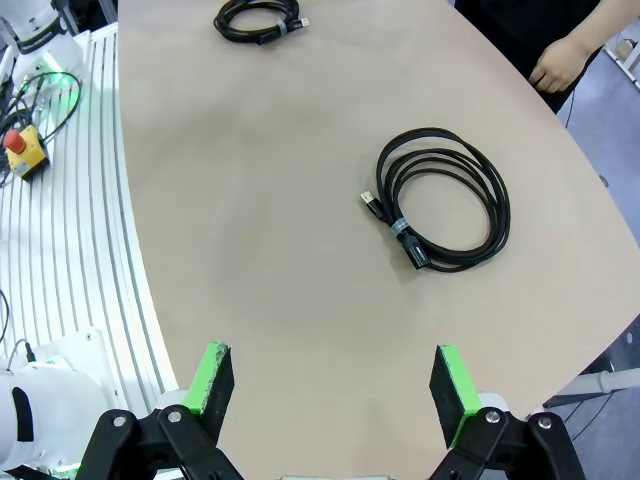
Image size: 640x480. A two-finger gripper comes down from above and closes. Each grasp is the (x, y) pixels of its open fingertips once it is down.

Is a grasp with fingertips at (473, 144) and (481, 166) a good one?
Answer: No

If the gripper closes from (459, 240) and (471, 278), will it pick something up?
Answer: Yes

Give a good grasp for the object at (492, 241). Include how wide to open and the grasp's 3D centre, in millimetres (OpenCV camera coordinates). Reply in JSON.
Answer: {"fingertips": [[432, 144], [439, 166]], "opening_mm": 33, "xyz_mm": [136, -109, 403]}

